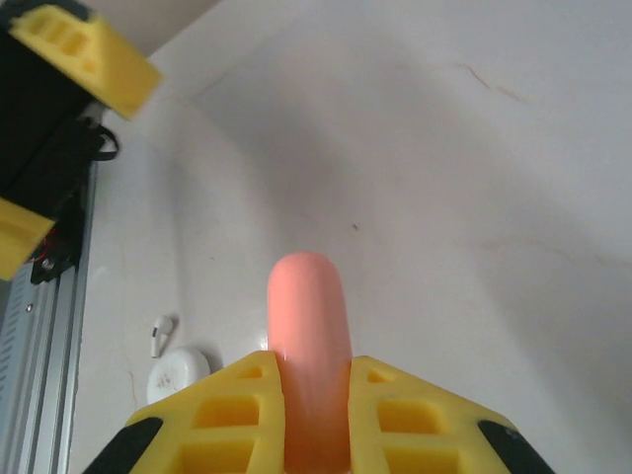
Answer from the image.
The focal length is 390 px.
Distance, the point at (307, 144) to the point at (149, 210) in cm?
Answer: Roughly 18.9 cm.
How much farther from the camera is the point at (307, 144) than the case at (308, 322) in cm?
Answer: Roughly 24.5 cm.
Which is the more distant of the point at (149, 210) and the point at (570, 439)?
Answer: The point at (149, 210).
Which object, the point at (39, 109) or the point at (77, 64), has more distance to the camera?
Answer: The point at (39, 109).
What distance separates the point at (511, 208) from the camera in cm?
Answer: Roughly 22.7 cm.
